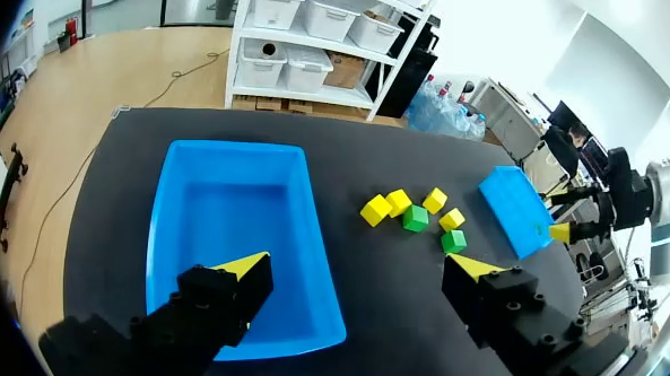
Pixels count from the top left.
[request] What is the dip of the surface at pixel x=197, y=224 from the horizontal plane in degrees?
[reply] 0
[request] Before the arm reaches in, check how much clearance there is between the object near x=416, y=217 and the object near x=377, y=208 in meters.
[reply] 0.037
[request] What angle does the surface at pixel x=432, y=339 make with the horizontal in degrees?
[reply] 0
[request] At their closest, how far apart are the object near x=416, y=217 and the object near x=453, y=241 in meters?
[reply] 0.041
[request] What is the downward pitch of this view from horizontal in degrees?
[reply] 48
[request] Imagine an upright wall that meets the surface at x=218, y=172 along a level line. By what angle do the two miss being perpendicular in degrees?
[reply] 86
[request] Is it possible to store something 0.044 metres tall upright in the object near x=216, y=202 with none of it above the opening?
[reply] Yep.
